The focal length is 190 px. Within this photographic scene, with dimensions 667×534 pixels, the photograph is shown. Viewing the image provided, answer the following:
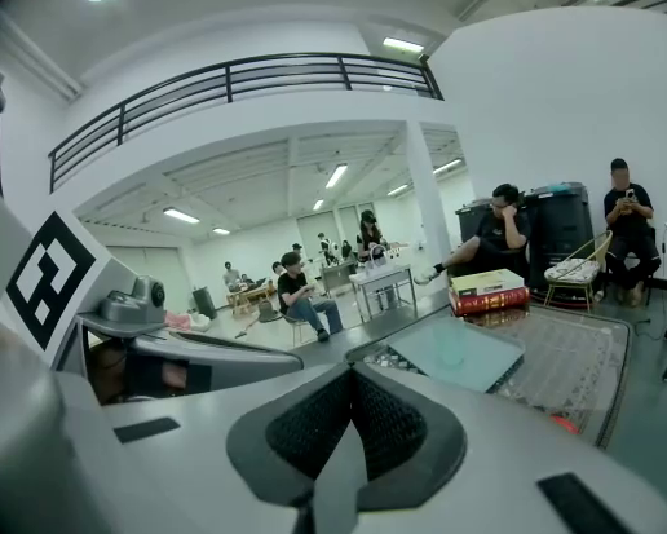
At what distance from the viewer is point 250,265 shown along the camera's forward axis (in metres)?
5.53

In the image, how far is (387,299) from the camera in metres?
2.52

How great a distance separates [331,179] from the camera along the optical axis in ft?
12.49

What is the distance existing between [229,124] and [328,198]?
3643 millimetres

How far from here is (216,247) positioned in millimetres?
5344

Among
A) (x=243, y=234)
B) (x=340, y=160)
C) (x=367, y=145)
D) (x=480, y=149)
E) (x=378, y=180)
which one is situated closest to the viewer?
(x=480, y=149)

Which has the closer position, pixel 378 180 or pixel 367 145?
pixel 367 145

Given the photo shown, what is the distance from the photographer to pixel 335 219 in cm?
549.1

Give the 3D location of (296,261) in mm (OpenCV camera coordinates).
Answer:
(-423, -59, 2231)

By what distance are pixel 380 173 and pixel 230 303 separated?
545.0cm

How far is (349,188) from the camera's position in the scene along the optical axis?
4.90 meters

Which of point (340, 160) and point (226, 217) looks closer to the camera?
point (340, 160)

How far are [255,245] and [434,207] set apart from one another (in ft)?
15.85

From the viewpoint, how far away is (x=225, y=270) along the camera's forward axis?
17.822ft

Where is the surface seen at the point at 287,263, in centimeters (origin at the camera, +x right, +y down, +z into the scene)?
(-52.3, -4.4, 221.0)

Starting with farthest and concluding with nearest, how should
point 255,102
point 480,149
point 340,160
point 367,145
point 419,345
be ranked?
point 340,160 > point 367,145 > point 480,149 > point 255,102 > point 419,345

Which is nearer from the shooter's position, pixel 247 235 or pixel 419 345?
pixel 419 345

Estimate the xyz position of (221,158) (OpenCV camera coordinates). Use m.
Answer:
(-1.613, -1.539, 2.418)

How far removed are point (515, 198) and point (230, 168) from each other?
3632mm

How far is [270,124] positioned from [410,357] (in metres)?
2.39

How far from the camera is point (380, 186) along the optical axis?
5.09 m

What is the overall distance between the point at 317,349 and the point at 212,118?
2.71 metres

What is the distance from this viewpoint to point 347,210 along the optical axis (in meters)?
5.41
